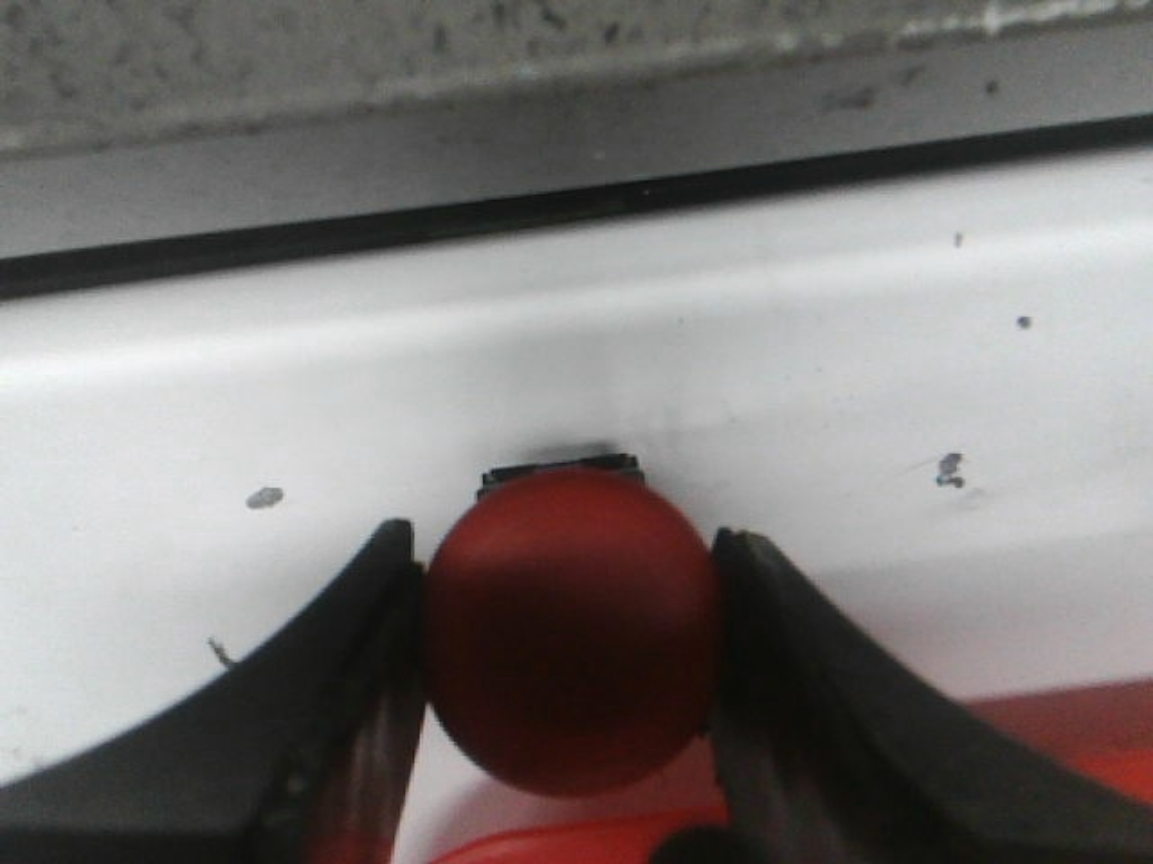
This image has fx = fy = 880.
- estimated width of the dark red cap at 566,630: 3.5 centimeters
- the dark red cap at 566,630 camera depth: 10.3 centimeters
